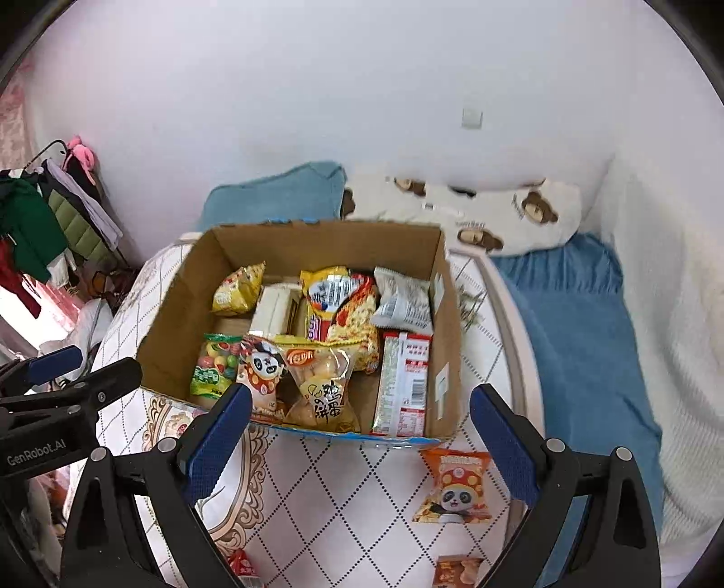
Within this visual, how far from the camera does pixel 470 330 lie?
375 mm

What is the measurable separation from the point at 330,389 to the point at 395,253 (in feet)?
0.665

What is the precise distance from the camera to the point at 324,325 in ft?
1.105

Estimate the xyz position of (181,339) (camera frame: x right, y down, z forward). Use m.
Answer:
(-0.235, 0.043, 0.317)

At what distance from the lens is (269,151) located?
105.1 centimetres

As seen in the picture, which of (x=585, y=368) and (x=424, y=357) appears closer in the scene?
(x=424, y=357)

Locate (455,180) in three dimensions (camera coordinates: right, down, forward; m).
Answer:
(0.412, -0.542, 1.066)

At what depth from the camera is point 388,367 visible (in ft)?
1.081

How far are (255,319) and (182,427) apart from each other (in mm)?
189

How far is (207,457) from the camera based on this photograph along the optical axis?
68mm

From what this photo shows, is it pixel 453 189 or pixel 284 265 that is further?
pixel 453 189

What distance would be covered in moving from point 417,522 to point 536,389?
0.723ft

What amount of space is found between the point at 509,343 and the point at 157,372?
1.509ft

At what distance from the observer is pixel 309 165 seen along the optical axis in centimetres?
107.8

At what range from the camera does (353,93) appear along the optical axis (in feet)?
2.723

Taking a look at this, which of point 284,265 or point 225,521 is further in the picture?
point 284,265

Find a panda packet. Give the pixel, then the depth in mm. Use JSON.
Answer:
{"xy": [455, 486], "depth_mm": 256}

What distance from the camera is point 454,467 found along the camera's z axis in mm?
269
